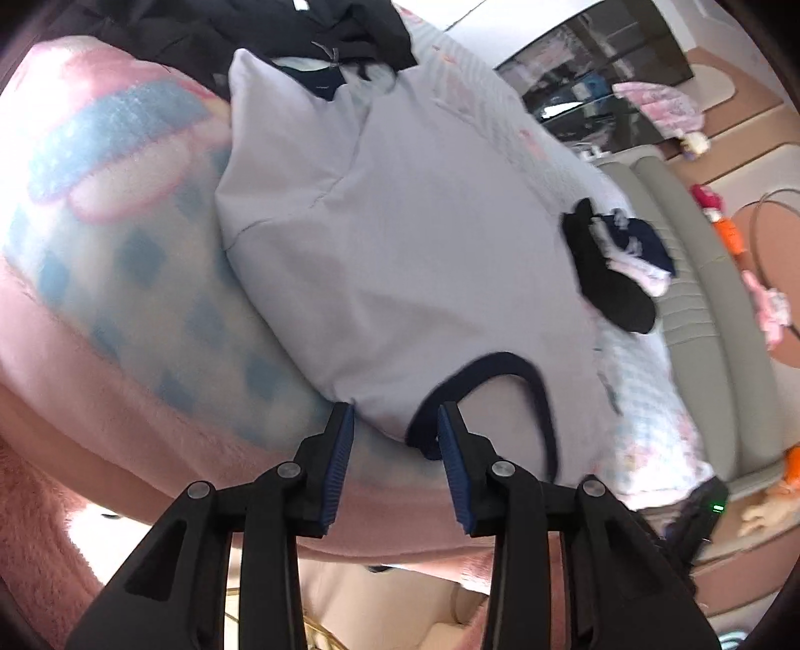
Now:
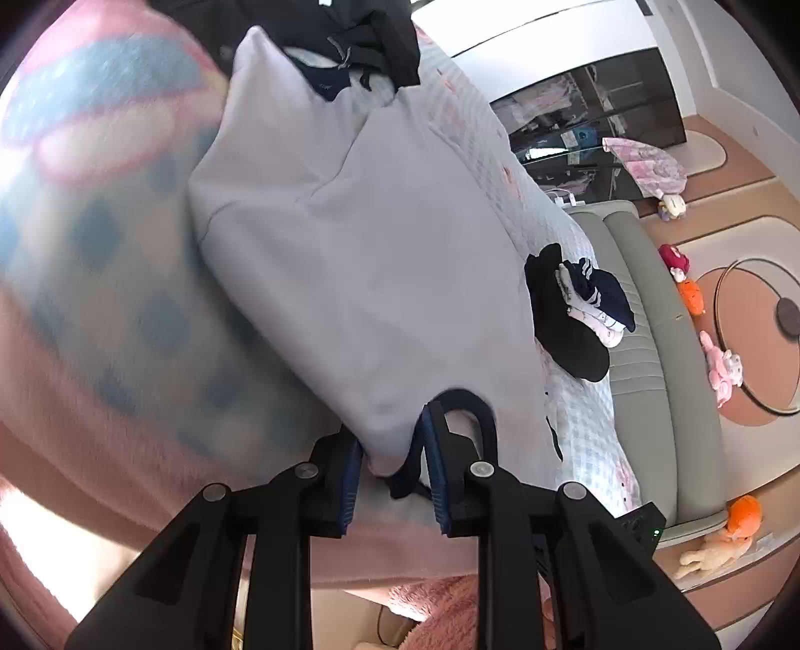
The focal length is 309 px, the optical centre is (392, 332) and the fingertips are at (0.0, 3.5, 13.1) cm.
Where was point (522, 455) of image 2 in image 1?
[576, 414]
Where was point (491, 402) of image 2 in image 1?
[537, 364]
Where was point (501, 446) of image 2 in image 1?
[553, 406]
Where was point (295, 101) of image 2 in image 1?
[297, 107]
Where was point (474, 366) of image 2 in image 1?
[520, 329]
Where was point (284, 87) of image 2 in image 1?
[283, 97]
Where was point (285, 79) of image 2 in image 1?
[282, 90]
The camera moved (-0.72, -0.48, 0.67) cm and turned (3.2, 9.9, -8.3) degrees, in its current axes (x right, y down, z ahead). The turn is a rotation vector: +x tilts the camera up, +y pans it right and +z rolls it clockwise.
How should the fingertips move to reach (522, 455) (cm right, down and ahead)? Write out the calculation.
Match in image 1: (576, 414)
Lens distortion: too large to triangulate
Depth ≈ 27.9 cm
Right of the camera ≈ 13.4 cm
Down from the camera ≈ 12.6 cm
From the fingertips = (right, down, depth) − fingertips = (13.4, 12.6, 27.9) − (0.0, 3.5, 13.1) = (13.4, 9.1, 14.8) cm
Is that point where the fingertips would close? no
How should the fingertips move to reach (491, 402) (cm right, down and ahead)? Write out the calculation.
Match in image 1: (537, 364)
Lens distortion: too large to triangulate
Depth ≈ 23.0 cm
Right of the camera ≈ 7.8 cm
Down from the camera ≈ 5.5 cm
From the fingertips = (right, down, depth) − fingertips = (7.8, 5.5, 23.0) − (0.0, 3.5, 13.1) = (7.8, 2.0, 9.9) cm
Is that point where the fingertips would close? no
